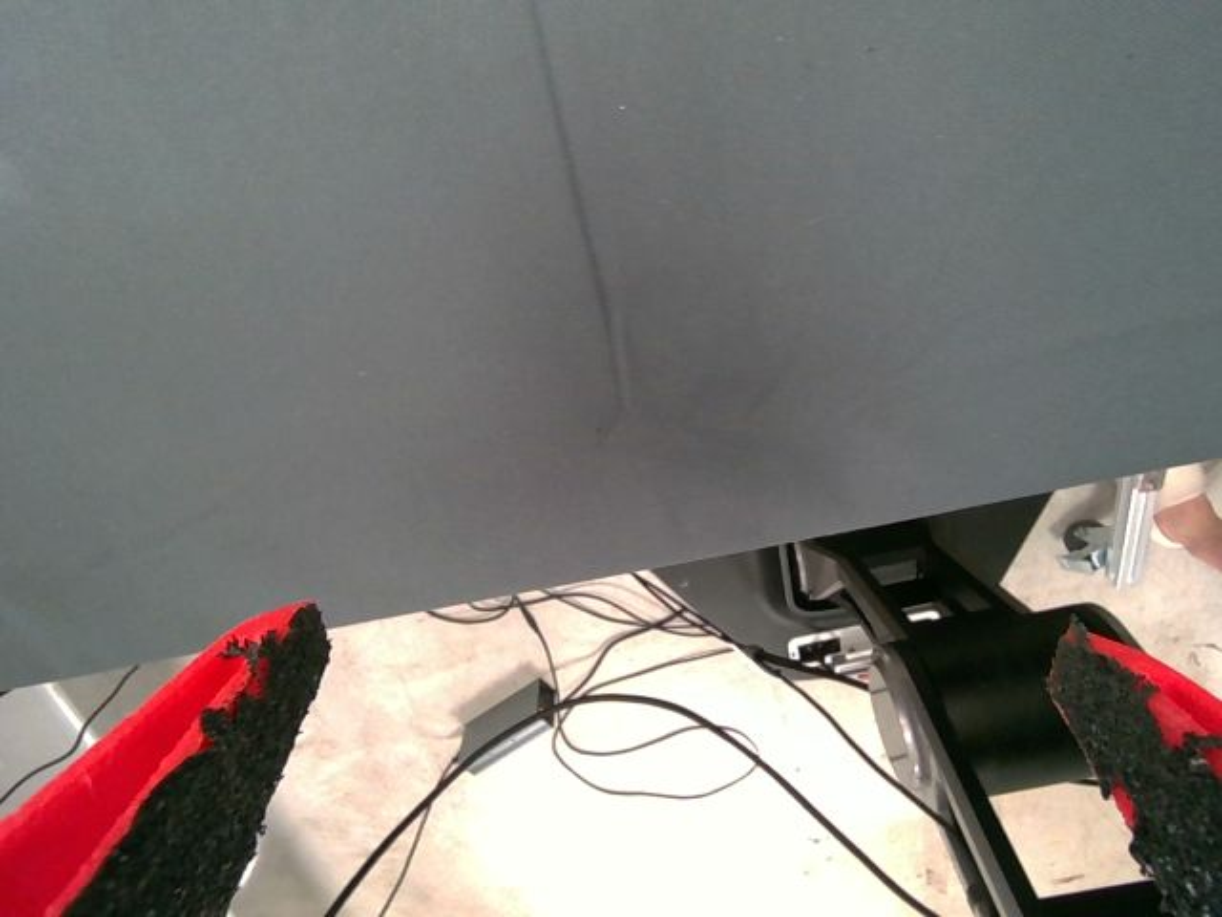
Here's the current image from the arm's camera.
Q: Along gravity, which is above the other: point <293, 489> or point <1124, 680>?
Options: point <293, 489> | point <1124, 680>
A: point <1124, 680>
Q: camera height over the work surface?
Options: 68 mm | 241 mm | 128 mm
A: 241 mm
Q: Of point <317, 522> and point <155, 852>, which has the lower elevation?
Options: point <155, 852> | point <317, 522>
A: point <317, 522>
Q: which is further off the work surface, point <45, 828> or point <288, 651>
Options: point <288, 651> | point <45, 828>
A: point <45, 828>
